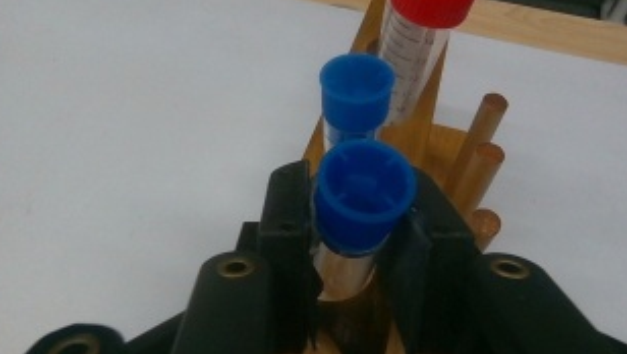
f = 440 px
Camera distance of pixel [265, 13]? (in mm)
roughly 338 millimeters
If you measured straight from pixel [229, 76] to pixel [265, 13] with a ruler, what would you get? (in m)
roughly 0.080 meters
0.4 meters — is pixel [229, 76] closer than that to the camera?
yes
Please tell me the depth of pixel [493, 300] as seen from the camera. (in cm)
roughly 6.4 centimeters
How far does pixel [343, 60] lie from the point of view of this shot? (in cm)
roughly 8.0 centimeters
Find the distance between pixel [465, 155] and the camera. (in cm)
roughly 17.4 centimeters
